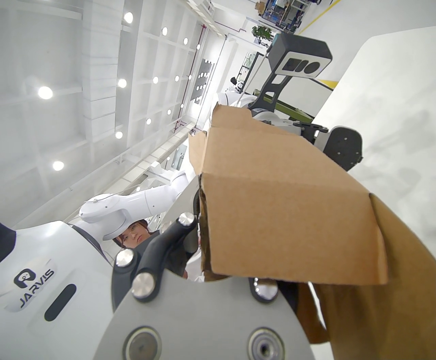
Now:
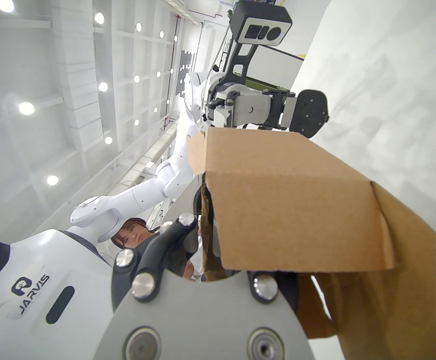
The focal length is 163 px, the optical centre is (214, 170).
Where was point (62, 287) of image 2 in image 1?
[65, 285]
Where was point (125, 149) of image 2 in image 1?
[133, 146]
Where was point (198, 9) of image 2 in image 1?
[224, 22]
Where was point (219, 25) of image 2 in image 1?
[242, 40]
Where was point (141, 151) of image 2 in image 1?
[149, 150]
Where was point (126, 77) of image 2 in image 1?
[146, 77]
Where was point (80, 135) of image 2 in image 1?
[92, 126]
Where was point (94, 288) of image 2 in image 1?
[95, 289]
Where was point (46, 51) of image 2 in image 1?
[73, 41]
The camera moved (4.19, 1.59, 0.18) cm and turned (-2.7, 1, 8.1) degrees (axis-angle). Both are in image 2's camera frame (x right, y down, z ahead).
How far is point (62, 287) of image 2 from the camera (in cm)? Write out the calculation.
Match in image 1: (65, 285)
Lens distortion: too large to triangulate
Depth by eye ~ 29.1 cm
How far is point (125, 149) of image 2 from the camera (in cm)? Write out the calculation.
Match in image 1: (133, 146)
Lens distortion: small
Without the rotation = (133, 146) rotated by (2.7, -1, -8.1) degrees = (126, 150)
Parallax in x = 126 - 125 = 1 px, too small to triangulate
Depth by eye ~ 520.7 cm
